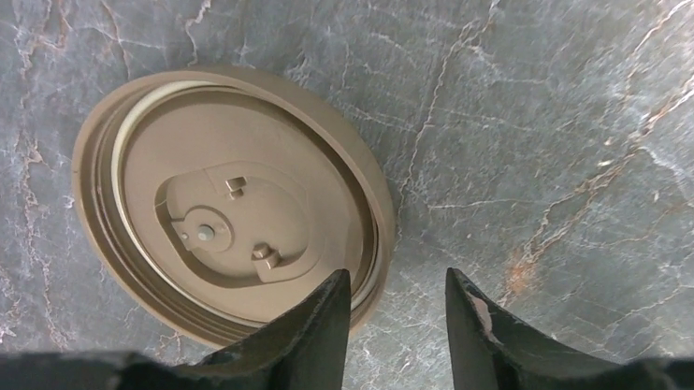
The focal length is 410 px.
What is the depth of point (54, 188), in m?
0.17
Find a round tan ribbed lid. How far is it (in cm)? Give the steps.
Pixel: (231, 194)
Edges: (82, 222), (385, 185)
Span in the image = sqrt((385 - 82)**2 + (222 - 185)**2) = 305 px
Actual span ~ 11.6 cm
Depth = focal length * actual span / span in the image = 410 * 11.6 / 305 = 15.6 cm
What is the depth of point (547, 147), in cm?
13.1
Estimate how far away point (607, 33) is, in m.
0.11
